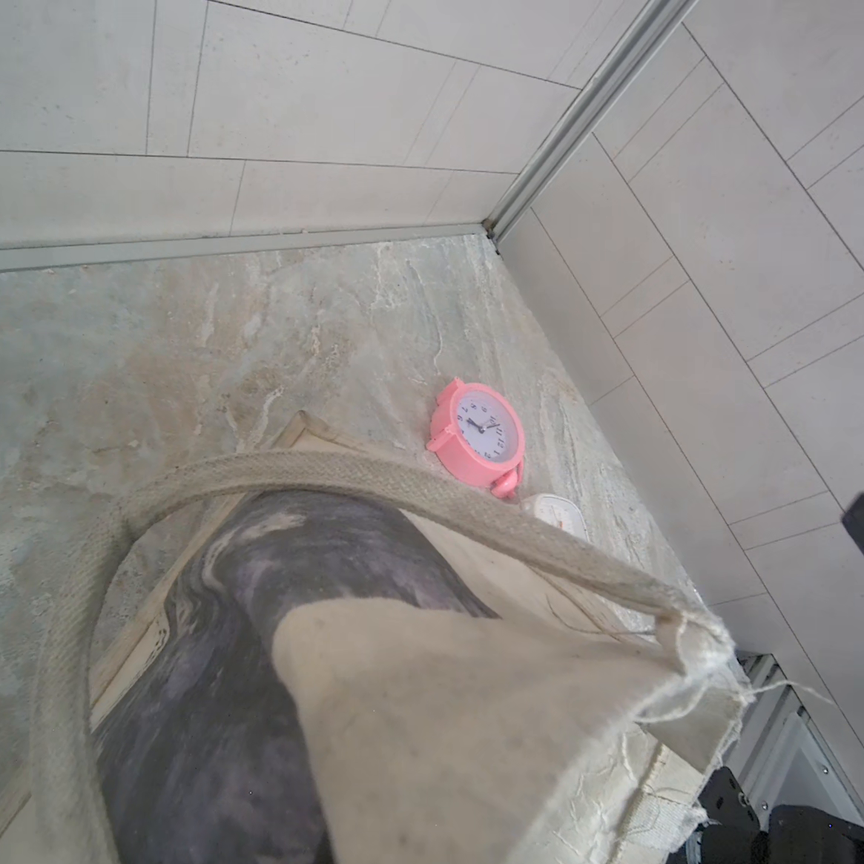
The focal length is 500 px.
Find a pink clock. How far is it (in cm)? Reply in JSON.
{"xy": [479, 443], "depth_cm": 55.6}
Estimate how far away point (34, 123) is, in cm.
36.9
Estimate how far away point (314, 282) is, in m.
0.556
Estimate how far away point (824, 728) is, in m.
0.656
